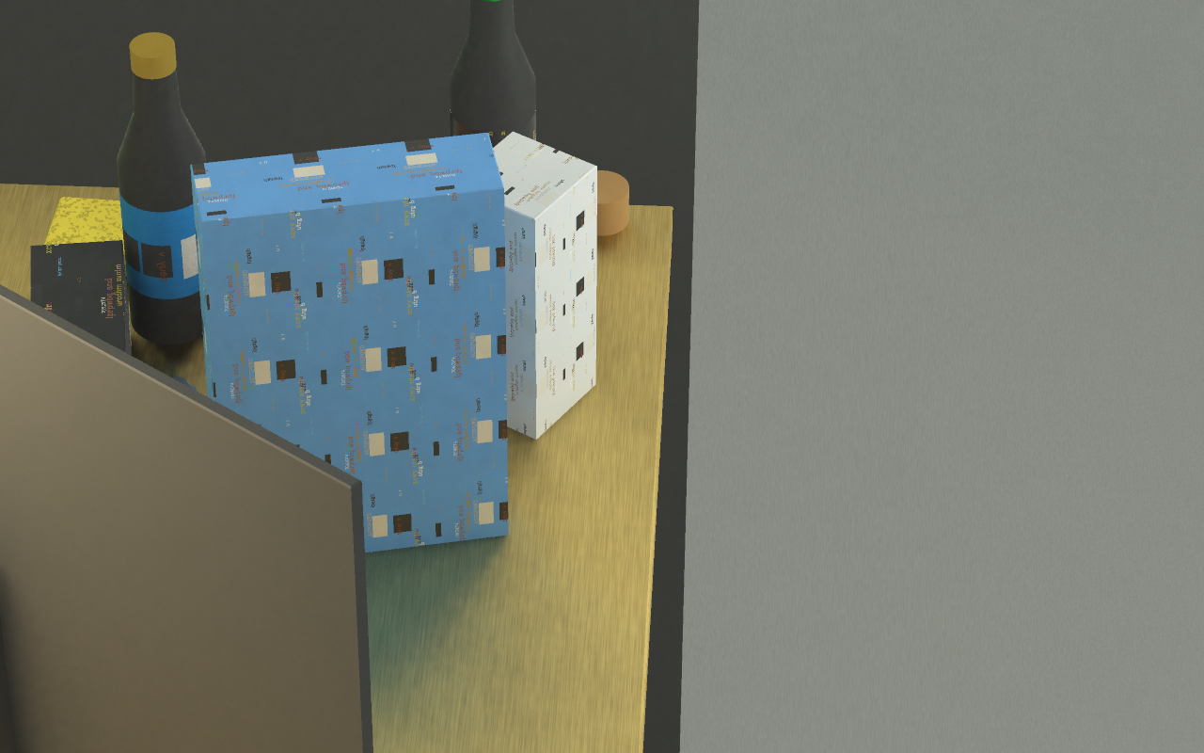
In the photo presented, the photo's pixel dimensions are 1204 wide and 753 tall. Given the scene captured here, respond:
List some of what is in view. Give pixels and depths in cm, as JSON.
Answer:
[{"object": "box", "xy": [547, 280], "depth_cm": 262.9}]

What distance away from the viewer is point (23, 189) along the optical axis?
9.561 feet

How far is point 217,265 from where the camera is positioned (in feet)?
8.01

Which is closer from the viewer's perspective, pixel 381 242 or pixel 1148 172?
pixel 381 242

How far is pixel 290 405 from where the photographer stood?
2522 mm

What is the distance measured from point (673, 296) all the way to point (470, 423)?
2.770ft

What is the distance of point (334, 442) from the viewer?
2549 mm

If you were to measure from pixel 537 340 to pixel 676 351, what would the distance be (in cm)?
78.3

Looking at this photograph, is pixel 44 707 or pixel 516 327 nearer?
pixel 44 707

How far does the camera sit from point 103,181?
333.7 centimetres

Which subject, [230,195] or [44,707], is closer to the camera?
[44,707]

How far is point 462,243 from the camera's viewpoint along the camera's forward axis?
2467 mm

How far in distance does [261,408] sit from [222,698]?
1.406 feet

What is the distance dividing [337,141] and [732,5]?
5.004 feet

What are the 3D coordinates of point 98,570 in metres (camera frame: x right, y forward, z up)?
(-0.268, 2.132, -0.103)

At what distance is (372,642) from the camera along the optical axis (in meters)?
2.55

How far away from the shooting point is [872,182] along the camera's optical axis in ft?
14.73

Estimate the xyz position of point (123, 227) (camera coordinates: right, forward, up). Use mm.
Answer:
(-327, 2737, 102)
